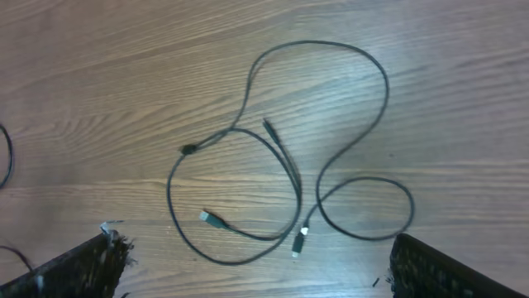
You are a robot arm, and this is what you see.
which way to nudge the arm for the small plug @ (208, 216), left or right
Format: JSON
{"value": "left"}

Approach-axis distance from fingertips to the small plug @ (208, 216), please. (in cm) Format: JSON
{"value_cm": 26.6}

